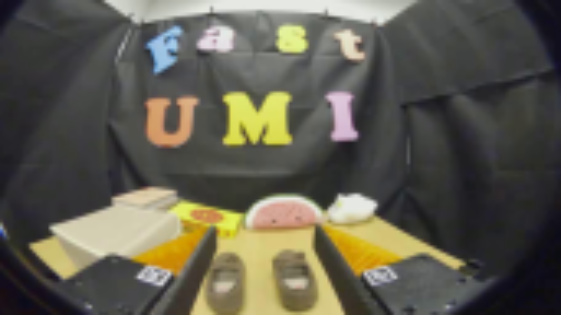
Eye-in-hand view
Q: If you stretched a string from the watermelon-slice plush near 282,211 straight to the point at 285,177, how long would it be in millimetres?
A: 339 millimetres
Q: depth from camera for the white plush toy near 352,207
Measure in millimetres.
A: 698 millimetres
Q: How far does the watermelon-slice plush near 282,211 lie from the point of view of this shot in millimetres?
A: 704 millimetres
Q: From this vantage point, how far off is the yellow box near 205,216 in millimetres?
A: 686 millimetres
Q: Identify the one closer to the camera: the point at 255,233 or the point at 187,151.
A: the point at 255,233
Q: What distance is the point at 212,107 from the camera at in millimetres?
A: 1016 millimetres
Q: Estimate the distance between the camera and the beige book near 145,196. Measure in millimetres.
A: 677 millimetres
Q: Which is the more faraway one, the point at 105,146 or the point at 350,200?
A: the point at 105,146
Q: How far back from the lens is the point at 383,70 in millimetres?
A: 1036 millimetres
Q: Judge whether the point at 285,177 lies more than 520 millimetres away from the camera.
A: yes
